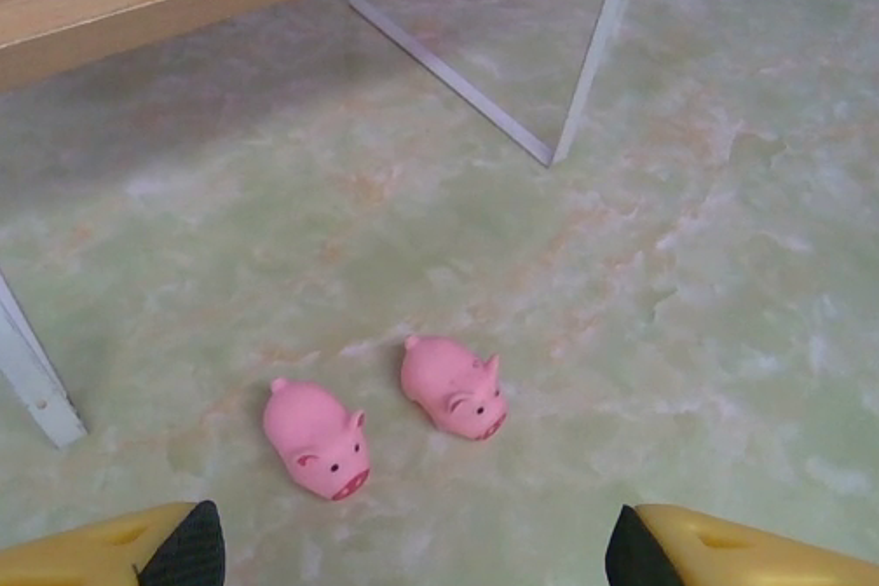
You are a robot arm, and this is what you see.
**For my lab report, what is the width of the pink pig toy seen at <456, 386>?**
~4.5 cm

**Could you estimate how far the pink pig toy seen at <456, 386> is from the camera?**
~27.1 cm

